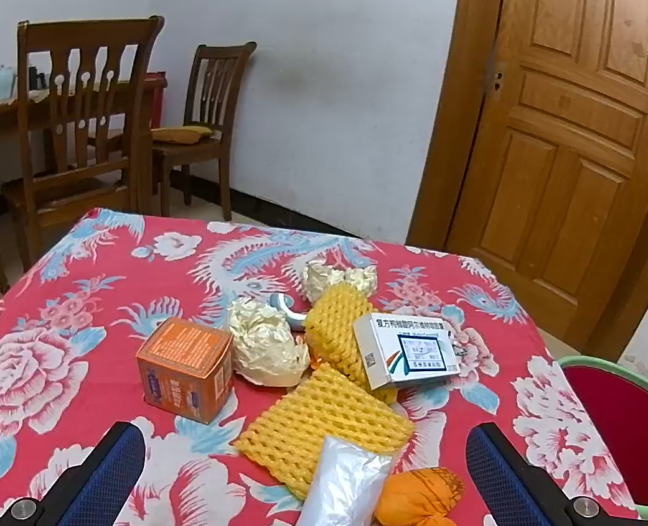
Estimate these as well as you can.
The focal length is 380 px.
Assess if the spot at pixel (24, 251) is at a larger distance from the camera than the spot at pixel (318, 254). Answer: yes
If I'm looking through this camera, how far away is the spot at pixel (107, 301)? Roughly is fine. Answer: Somewhere near 0.31 metres.
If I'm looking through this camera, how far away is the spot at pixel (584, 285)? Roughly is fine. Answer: I'd estimate 1.33 metres.
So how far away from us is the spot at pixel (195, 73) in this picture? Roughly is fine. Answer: It's roughly 1.80 metres from the lens.
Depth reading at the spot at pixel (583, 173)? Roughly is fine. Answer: Its depth is about 1.24 metres.
